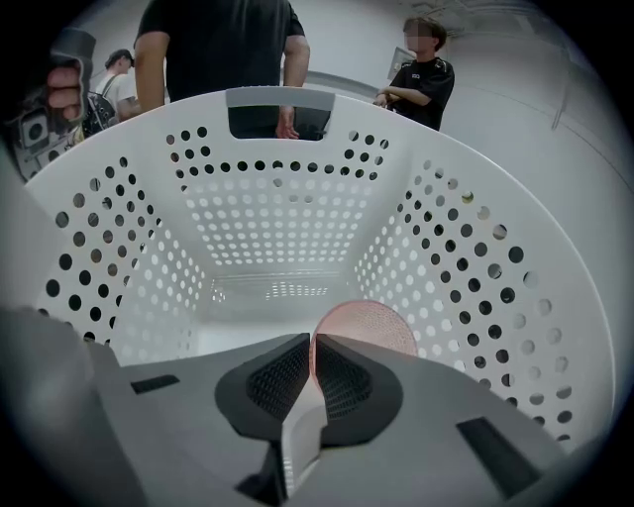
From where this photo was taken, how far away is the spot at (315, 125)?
147.6 centimeters
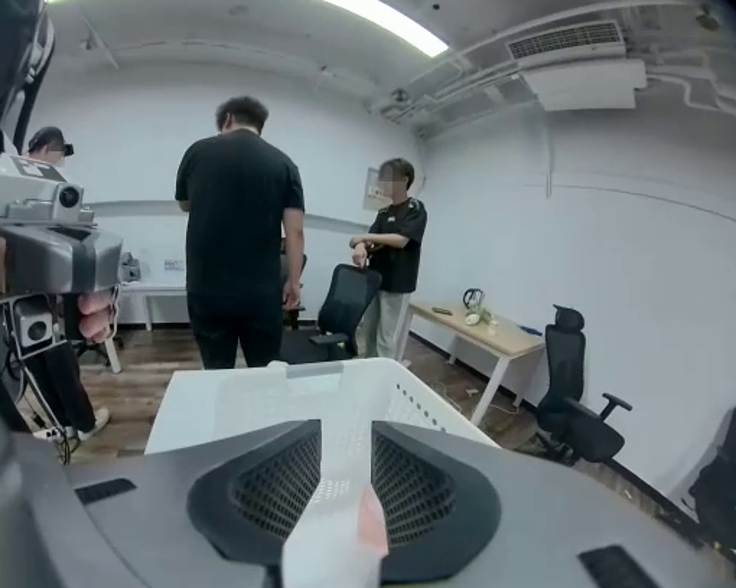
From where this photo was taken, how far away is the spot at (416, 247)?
147.8 centimeters
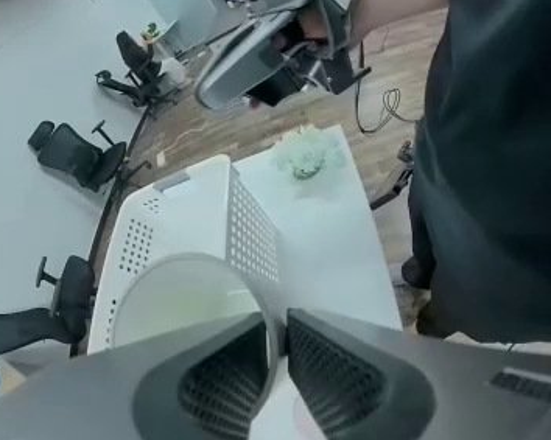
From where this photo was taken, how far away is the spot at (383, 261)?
39.5 centimeters
